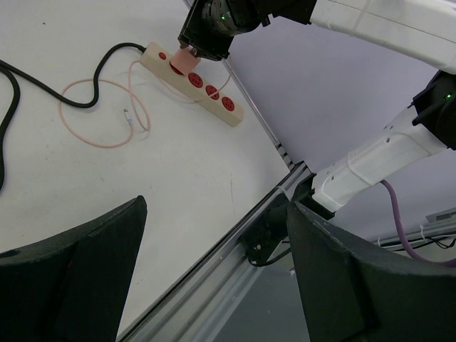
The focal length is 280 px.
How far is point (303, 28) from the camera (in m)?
0.679
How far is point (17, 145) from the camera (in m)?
0.336
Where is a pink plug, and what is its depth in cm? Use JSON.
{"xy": [184, 62], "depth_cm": 53.2}
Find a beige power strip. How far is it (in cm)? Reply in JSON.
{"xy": [155, 58], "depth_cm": 52.4}
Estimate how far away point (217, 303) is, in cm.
43.2
